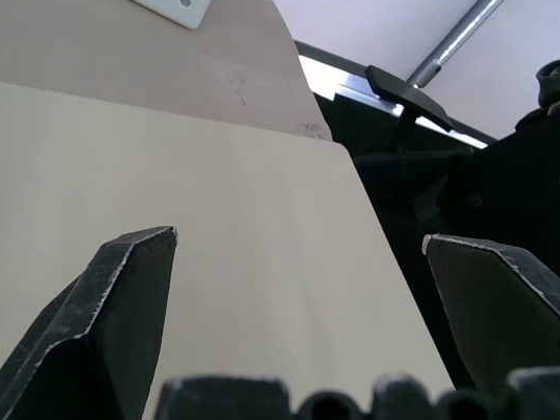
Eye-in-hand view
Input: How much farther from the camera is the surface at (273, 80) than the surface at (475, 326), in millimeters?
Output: About 264 mm
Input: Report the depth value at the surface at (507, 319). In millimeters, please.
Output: About 71 mm
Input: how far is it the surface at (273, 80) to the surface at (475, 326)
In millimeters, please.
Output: About 298 mm
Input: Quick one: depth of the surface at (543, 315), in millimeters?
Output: About 63 mm
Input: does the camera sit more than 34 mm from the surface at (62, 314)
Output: Yes
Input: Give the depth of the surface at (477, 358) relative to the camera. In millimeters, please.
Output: About 81 mm
